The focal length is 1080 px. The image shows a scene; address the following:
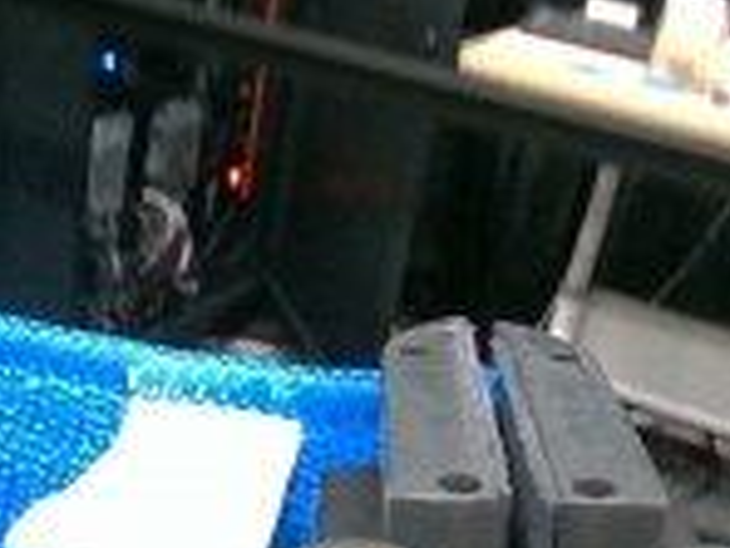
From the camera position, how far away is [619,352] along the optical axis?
1.576m

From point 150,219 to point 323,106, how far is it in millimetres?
349

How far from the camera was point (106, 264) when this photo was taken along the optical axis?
66.80 inches

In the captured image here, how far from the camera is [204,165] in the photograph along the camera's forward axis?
78.09 inches

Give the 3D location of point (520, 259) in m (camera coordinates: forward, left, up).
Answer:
(1.947, -0.282, 0.023)

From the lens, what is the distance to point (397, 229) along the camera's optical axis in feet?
4.910

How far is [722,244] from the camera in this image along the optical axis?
1818mm

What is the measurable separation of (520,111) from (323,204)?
0.902m

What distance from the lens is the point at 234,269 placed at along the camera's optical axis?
80.09 inches

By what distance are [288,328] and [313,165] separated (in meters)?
0.309

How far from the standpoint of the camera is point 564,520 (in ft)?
0.254

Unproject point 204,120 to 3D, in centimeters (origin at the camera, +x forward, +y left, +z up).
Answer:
(195.2, 28.3, 26.7)

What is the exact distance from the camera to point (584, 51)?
4.081 feet

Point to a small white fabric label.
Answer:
(160,510)

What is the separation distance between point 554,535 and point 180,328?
5.939 feet
